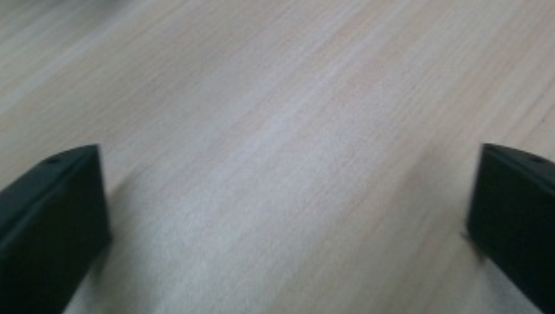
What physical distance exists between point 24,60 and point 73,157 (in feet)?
0.205

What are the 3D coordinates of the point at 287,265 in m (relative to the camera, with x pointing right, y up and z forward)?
(0.002, -0.026, 0.098)

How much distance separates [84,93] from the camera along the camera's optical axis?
112 mm

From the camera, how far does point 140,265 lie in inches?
3.72

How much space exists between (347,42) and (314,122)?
0.104 feet

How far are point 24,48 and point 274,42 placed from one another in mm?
80

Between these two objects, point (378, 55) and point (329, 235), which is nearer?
point (329, 235)

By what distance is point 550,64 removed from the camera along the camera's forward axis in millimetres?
128

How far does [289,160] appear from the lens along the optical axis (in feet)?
0.356

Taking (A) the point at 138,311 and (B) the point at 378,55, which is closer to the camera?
(A) the point at 138,311

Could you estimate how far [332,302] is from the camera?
0.095m

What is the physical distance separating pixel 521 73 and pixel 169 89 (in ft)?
0.356

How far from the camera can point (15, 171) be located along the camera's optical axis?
10.1cm

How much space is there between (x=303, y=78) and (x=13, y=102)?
8.6cm

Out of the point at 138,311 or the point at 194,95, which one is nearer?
the point at 138,311

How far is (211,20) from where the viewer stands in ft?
0.414

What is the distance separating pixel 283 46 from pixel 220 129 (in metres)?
0.036

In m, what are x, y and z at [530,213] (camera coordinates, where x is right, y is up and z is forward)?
(0.045, -0.010, 0.074)

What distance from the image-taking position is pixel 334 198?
0.105 m

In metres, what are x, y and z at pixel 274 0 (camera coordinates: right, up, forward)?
(-0.001, 0.053, 0.132)

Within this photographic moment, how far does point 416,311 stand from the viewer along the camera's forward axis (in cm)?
9.6
